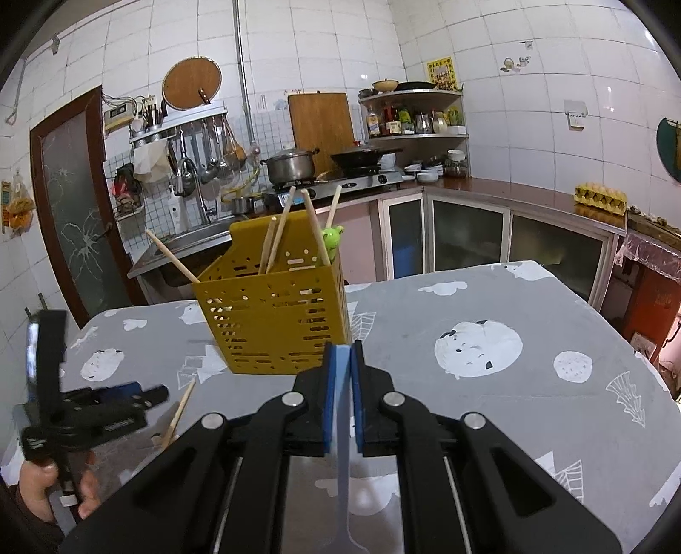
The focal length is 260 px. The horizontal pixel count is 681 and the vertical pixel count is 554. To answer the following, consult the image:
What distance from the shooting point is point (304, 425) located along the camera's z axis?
0.219 ft

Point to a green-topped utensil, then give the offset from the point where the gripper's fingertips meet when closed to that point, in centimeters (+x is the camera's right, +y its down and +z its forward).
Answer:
(331, 237), offset (-0.9, -7.2, 8.6)

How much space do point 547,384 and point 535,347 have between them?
0.059 metres

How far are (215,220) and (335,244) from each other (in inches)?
53.28

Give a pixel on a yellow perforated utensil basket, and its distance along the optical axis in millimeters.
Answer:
(273, 315), 253 millimeters

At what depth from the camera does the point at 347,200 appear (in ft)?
3.901

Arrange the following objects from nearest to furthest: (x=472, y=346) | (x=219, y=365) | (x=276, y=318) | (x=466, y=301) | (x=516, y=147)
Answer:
1. (x=276, y=318)
2. (x=472, y=346)
3. (x=219, y=365)
4. (x=466, y=301)
5. (x=516, y=147)

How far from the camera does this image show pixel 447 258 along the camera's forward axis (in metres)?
1.458

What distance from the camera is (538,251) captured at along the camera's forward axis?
3.041ft

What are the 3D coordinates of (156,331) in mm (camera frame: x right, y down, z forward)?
(-341, 95, 390)

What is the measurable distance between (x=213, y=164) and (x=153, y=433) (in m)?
1.422

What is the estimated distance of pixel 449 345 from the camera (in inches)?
11.12

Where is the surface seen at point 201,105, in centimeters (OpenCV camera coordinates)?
(-81.3, -101.0, 111.4)

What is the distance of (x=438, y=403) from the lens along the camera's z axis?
21.9 centimetres

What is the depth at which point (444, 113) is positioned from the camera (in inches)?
59.33

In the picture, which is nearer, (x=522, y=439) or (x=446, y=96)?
(x=522, y=439)

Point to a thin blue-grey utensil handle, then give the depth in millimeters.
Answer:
(343, 469), 102 millimeters

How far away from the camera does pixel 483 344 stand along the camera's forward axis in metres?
0.273

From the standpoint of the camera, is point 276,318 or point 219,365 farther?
point 219,365

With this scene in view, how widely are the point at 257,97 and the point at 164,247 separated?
5.145ft
